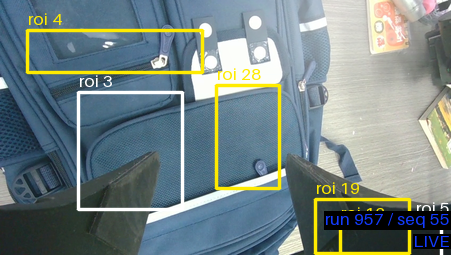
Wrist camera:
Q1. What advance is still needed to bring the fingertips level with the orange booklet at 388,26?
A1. 31 cm

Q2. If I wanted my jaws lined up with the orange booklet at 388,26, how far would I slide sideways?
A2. right by 29 cm

